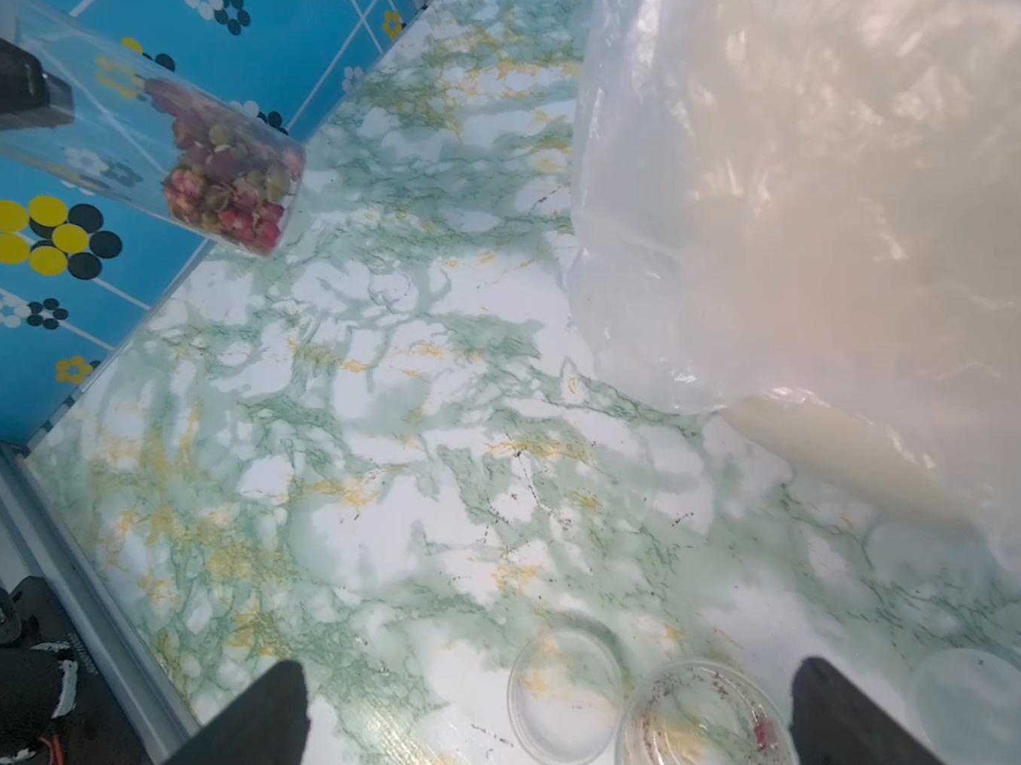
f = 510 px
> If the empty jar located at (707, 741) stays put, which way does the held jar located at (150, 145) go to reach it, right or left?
right
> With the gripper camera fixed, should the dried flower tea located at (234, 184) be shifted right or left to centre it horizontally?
right
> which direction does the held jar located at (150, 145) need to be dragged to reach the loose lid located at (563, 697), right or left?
right
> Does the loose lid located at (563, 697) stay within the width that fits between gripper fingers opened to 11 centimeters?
yep
